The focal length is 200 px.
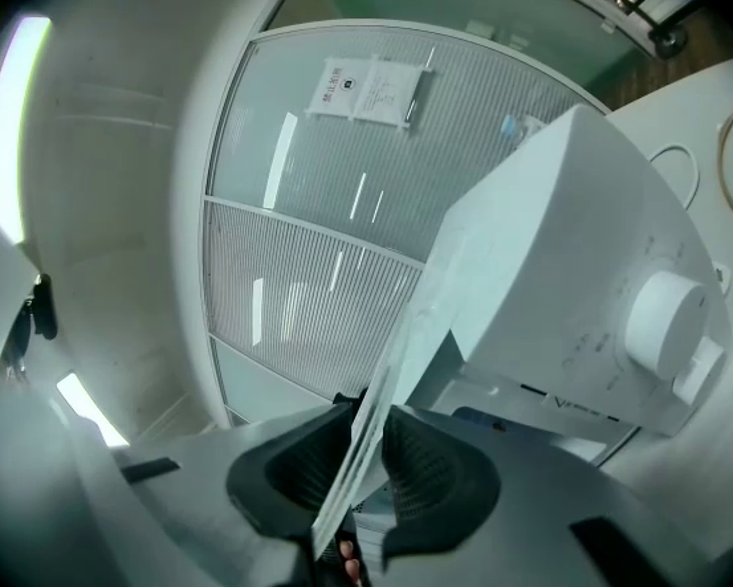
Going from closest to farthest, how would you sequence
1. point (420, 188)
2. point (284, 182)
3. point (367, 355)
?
1. point (420, 188)
2. point (284, 182)
3. point (367, 355)

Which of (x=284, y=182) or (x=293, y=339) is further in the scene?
(x=293, y=339)

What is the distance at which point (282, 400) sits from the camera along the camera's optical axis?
1429mm

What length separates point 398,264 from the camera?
0.857 metres

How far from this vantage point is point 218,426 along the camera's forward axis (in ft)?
7.158

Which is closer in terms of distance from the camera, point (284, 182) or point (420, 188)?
point (420, 188)

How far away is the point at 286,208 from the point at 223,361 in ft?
4.828

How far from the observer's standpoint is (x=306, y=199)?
0.876 metres

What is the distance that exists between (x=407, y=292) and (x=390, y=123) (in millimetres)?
717

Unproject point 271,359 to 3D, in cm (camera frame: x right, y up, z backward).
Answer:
(-67.9, -46.2, -129.7)

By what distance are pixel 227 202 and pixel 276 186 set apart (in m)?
0.381

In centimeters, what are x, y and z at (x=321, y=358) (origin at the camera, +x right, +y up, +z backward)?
(-27.4, -39.0, -115.3)

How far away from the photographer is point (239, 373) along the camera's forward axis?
1489 mm

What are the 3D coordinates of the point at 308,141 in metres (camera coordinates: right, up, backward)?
(-0.267, 0.699, -0.783)

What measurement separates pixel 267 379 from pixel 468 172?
178.5 cm

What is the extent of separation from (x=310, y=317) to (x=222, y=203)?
2.903ft

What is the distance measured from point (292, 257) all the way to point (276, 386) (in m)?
1.028

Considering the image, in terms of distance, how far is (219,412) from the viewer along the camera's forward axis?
196.5 centimetres

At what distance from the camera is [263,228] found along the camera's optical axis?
988 mm

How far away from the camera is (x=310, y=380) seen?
1.251 m

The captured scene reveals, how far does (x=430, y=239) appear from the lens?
31.15 inches

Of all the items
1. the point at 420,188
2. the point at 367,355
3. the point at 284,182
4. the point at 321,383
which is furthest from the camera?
the point at 321,383

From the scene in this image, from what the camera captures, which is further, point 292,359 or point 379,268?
point 292,359
